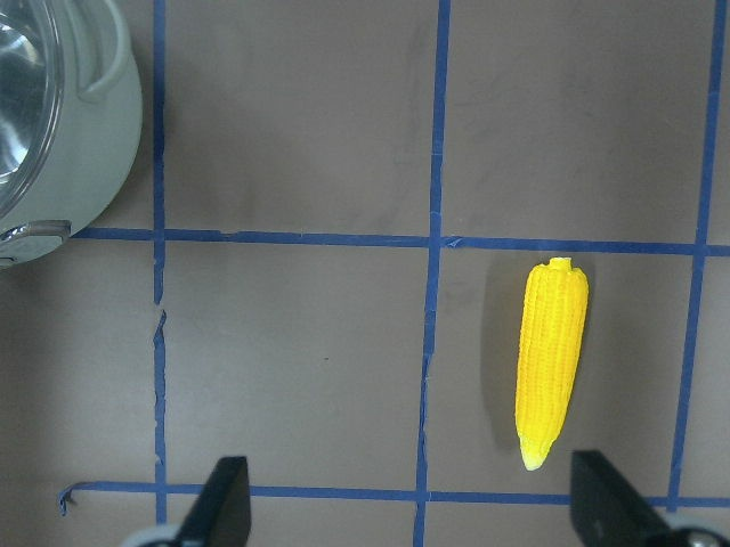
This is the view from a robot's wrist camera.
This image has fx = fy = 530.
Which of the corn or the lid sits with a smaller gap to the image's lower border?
the corn
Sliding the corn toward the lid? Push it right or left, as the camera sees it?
left
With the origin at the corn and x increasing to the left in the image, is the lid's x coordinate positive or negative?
positive
